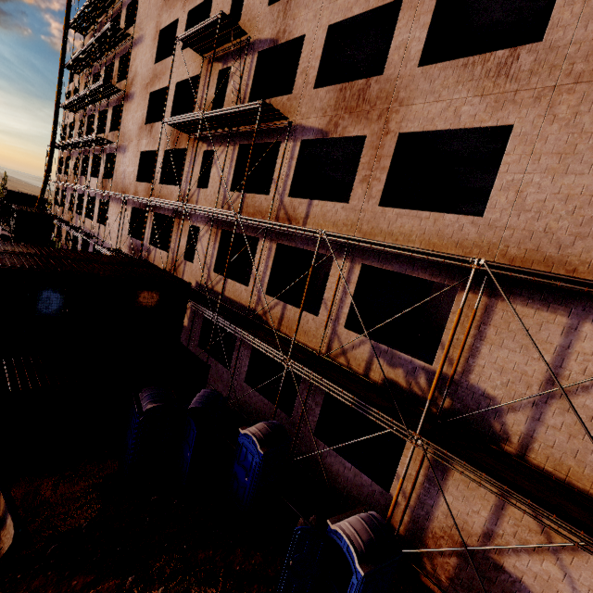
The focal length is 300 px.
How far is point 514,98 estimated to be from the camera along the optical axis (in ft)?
23.1

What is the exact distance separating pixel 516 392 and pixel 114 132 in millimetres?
32215

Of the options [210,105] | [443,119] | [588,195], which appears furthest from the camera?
[210,105]

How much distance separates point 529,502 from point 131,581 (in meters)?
8.05

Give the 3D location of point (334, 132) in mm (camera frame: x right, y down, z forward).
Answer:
(1318, -5777, 10414)

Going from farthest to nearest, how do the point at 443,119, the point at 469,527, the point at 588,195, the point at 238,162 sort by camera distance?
the point at 238,162
the point at 443,119
the point at 469,527
the point at 588,195

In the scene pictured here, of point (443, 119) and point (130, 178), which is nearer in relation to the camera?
point (443, 119)

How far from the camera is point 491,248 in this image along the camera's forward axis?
23.6ft

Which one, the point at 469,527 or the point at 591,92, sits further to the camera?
the point at 469,527

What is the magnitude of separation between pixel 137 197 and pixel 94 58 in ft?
68.5

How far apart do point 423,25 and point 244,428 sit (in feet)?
41.9

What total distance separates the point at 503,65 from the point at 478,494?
34.2 feet

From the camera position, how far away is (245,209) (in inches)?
529

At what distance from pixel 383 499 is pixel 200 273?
12.5 meters

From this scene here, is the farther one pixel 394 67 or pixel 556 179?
pixel 394 67

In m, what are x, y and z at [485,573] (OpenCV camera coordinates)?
(4.46, 6.54, 7.01)

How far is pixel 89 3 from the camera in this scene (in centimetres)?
2669

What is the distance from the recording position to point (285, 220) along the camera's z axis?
1174cm

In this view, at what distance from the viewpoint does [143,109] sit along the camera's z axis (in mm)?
21562

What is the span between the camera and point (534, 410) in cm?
655

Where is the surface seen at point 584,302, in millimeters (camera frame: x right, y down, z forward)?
(5932, 124, 6113)

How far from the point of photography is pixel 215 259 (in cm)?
1480

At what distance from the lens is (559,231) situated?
641 cm
